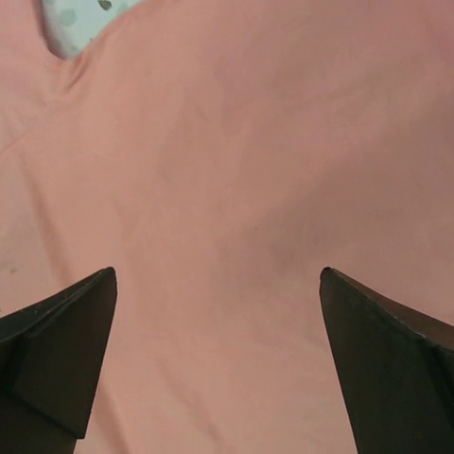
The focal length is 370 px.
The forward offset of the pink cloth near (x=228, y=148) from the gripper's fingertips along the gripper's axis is 5.7 inches.
